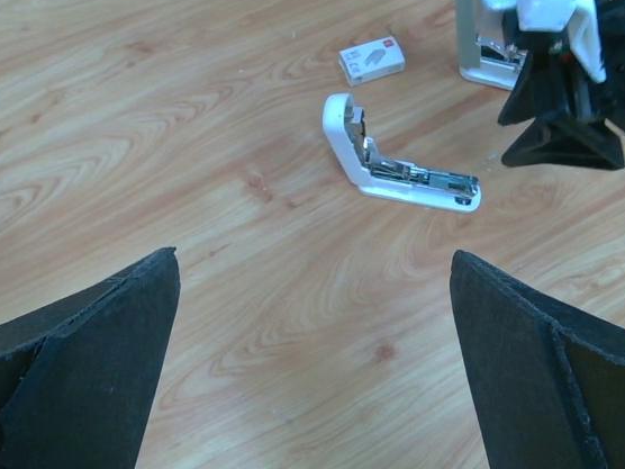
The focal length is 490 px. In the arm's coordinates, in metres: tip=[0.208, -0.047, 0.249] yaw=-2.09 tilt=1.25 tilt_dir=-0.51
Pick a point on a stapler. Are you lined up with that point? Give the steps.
Stapler: pixel (391, 165)
Going straight down, the gripper lands at: (314, 337)
Error right in the image ≈ 0.060 m
Error up in the image ≈ 0.130 m
Image right, in the arm's axes = (cos(yaw), sin(yaw)) = (cos(-2.09), sin(-2.09)) = (-0.496, -0.868)
Image up, in the arm's axes = (-sin(yaw), cos(yaw)) = (0.868, -0.496)
Move = error right * image right + error up * image up = 0.060 * (-0.496, -0.868) + 0.130 * (0.868, -0.496) = (0.083, -0.117) m
Target = tip + move = (0.208, -0.047) + (0.083, -0.117) = (0.291, -0.164) m
Length of the move = sqrt(0.083^2 + (-0.117)^2) = 0.143 m
Lined up (within 0.02 m)? 0.143 >= 0.02, so no
